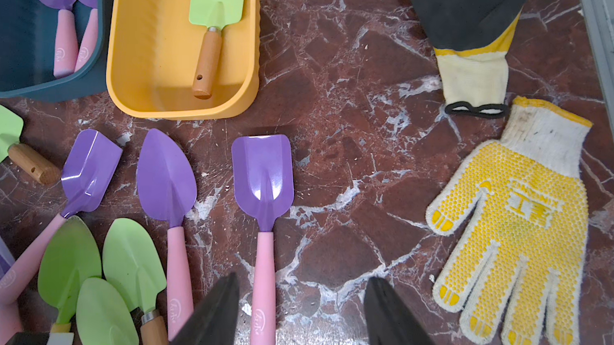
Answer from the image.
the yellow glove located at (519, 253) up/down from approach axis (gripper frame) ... Down 13.8 cm.
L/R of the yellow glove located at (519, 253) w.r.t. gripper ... Right.
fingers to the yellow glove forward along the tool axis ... 13.5 cm.
